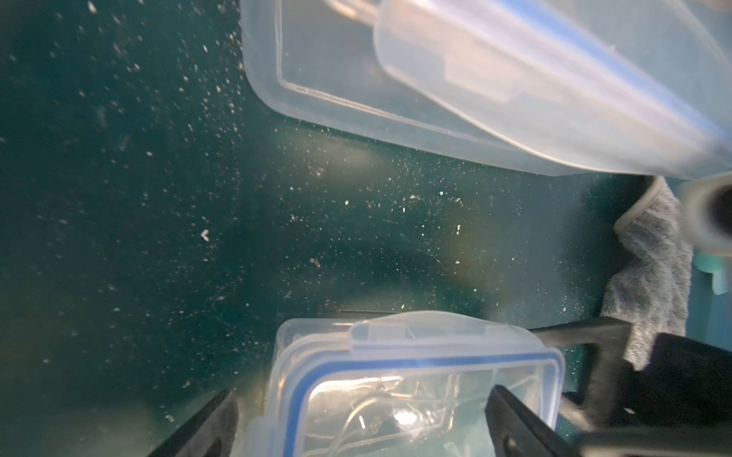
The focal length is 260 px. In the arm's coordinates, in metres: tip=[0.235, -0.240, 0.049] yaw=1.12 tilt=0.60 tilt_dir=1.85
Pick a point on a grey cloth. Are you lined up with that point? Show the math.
Grey cloth: pixel (646, 292)
Spot straight below the gripper: (327, 350)
Error right in the picture ≈ 0.272 m
Error up in the picture ≈ 0.004 m
Picture right, in the arm's axes = (cos(yaw), sin(yaw)) = (cos(1.12), sin(1.12)) = (0.436, 0.900)
Picture up, in the arm's axes = (-sin(yaw), cos(yaw)) = (-0.900, 0.436)
Move = error right × picture right + error up × picture up = 0.272 × (0.436, 0.900) + 0.004 × (-0.900, 0.436) = (0.115, 0.247) m
Goal = tip + move = (0.235, -0.240) + (0.115, 0.247) = (0.350, 0.007) m
Distance to move = √(0.115² + 0.247²) = 0.272 m
Lined up (within 0.02 m)? 0.272 ≥ 0.02, so no
